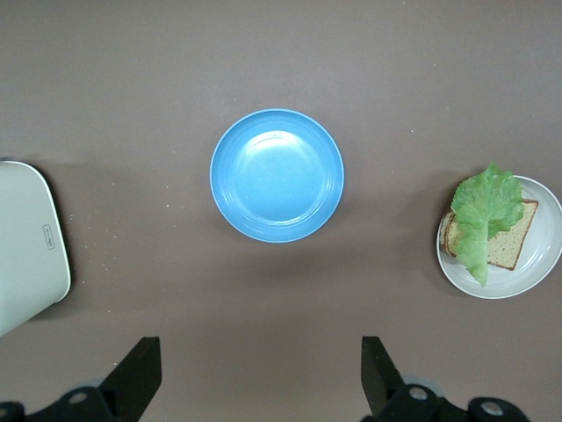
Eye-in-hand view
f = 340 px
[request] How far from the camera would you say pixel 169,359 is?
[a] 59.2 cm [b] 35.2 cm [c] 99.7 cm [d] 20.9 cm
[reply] a
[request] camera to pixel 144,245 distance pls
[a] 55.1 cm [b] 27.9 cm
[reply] a
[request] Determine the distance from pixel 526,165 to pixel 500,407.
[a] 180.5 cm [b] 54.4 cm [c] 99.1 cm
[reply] b
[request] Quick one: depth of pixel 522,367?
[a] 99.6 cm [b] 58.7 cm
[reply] b
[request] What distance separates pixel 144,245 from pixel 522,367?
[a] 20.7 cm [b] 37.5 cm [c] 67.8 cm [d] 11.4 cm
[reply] c
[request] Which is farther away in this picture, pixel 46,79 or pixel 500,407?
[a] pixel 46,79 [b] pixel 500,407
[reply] a
